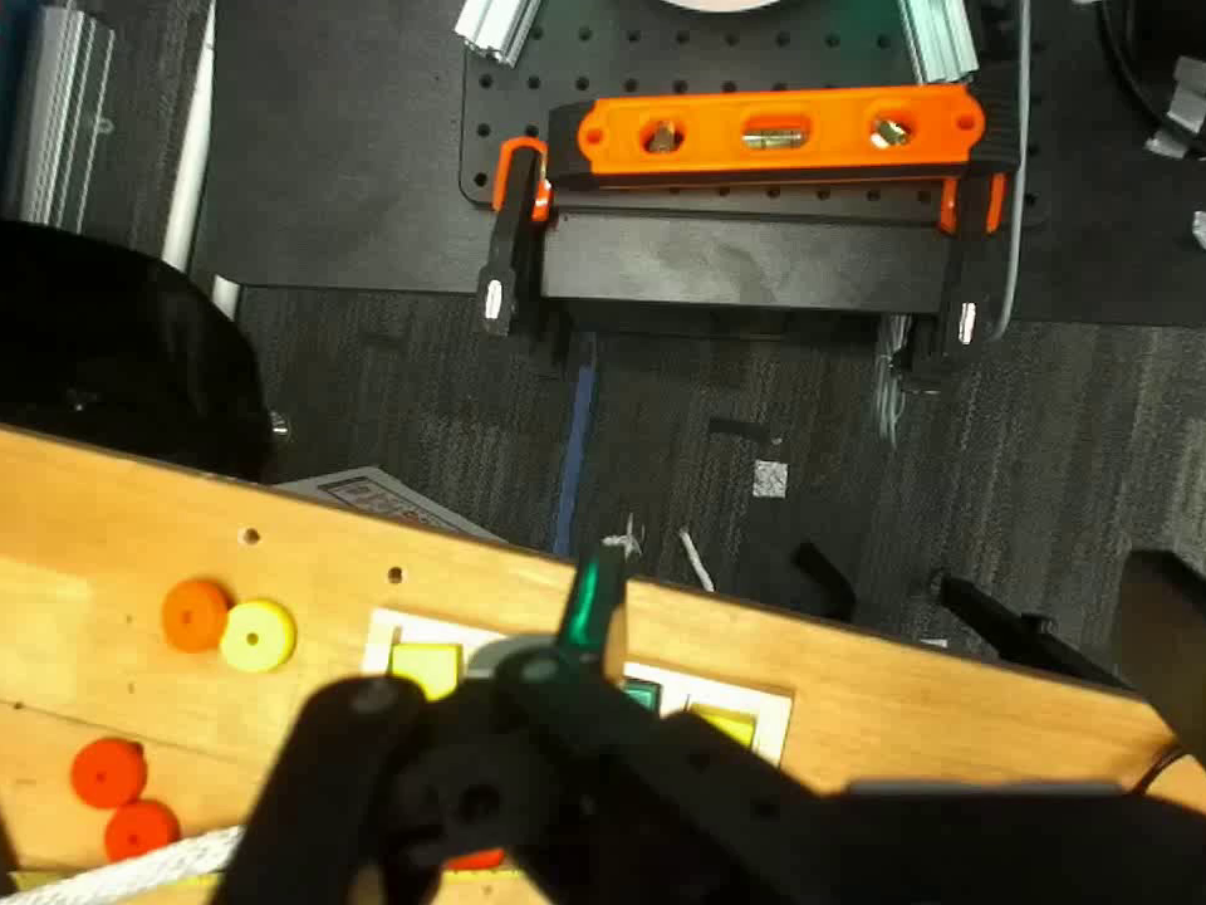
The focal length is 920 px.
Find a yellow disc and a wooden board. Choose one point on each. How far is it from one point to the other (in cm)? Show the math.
Yellow disc: at (261, 632), depth ~ 48.3 cm
Wooden board: at (54, 532), depth ~ 49.9 cm
Offset in the image plane ~ 13.0 cm
Depth offset = 49.9 - 48.3 = 1.6 cm
Distance = sqrt(offset in the image plane**2 + depth offset**2) = sqrt(13.0**2 + 1.6**2) = 13.1 cm
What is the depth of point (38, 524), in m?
0.499
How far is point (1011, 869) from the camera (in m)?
0.085
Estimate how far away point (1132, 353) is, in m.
1.306
